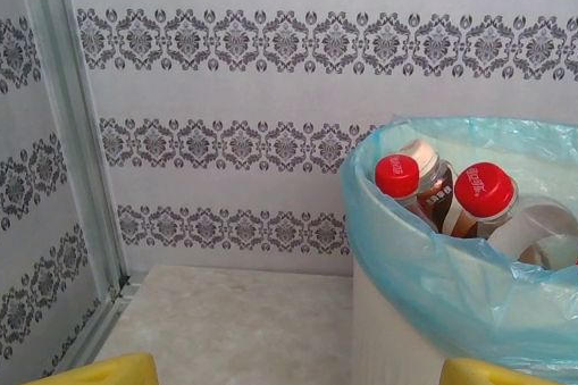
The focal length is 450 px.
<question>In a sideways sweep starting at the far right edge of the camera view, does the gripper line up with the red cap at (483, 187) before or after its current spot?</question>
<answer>before</answer>
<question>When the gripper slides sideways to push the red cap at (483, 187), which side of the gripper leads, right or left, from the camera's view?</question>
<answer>right</answer>
